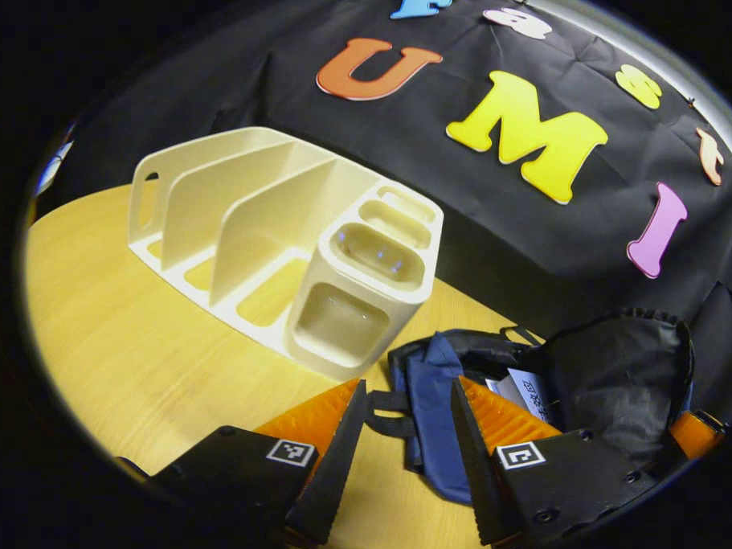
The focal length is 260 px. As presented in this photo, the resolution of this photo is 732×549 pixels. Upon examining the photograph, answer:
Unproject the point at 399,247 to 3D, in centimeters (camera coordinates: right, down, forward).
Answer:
(3.0, -2.7, 22.8)

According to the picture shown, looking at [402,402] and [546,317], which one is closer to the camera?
[402,402]

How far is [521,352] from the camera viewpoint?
0.996 ft

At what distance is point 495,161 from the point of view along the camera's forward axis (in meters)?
0.472

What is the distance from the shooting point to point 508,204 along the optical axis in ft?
1.615

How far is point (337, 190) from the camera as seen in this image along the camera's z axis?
362mm

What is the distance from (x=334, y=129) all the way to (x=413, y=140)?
20.1 cm

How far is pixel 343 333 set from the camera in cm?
22.0

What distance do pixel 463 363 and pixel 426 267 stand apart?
185mm

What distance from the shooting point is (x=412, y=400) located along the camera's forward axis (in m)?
0.231

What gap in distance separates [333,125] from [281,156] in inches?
11.74

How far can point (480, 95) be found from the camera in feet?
1.376

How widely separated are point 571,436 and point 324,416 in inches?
4.01

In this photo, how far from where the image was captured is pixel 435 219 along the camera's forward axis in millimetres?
288

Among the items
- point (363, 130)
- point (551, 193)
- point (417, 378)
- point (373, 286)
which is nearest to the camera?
point (373, 286)

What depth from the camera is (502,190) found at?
0.488m

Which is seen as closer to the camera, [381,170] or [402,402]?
[402,402]

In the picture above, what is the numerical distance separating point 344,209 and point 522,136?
0.461m

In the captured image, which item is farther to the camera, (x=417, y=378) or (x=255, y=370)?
(x=417, y=378)

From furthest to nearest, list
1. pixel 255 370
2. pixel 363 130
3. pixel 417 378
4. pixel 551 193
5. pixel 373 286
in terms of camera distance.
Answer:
pixel 363 130 → pixel 551 193 → pixel 417 378 → pixel 255 370 → pixel 373 286

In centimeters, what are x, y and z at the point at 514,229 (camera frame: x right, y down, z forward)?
(33.5, -12.1, 50.2)

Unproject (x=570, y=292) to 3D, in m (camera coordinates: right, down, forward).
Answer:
(0.513, 0.053, 0.493)

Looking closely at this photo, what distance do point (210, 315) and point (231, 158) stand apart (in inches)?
7.78
